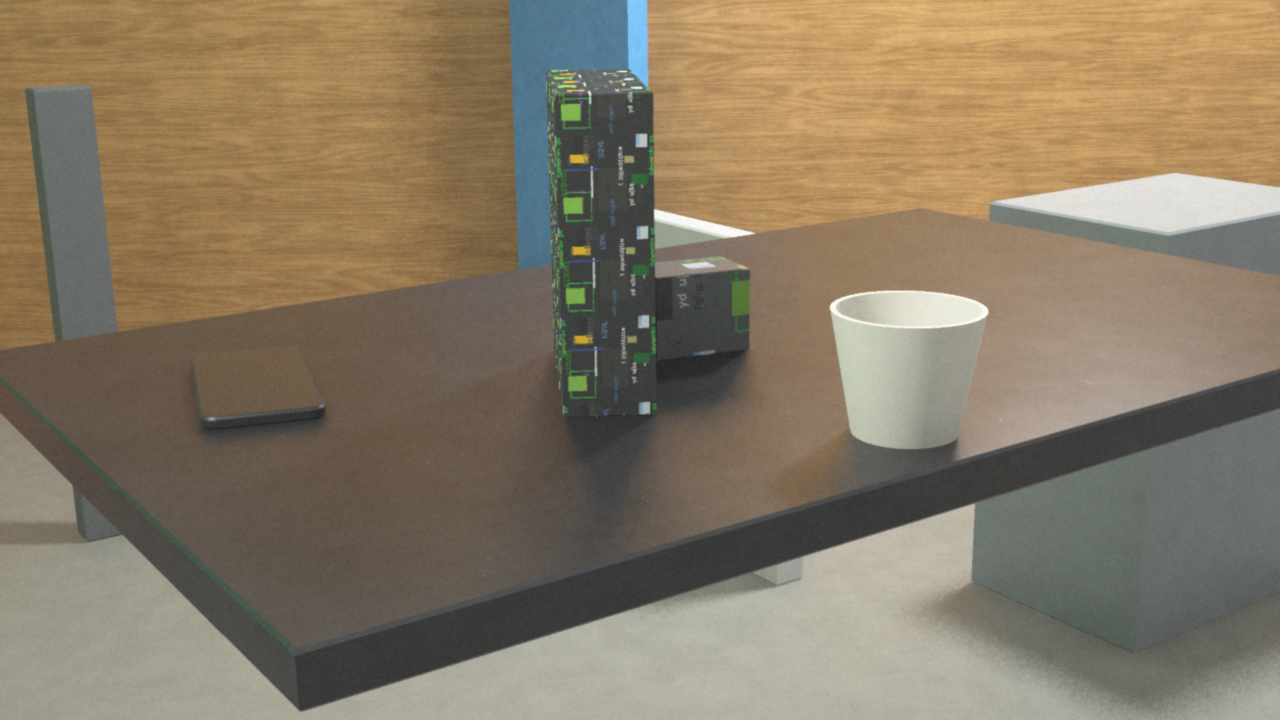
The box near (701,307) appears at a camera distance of 108.7 centimetres.
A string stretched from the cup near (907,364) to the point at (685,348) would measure 24.9 centimetres.
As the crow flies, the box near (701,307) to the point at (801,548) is 30.7 centimetres.
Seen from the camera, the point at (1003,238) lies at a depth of 148.9 centimetres.
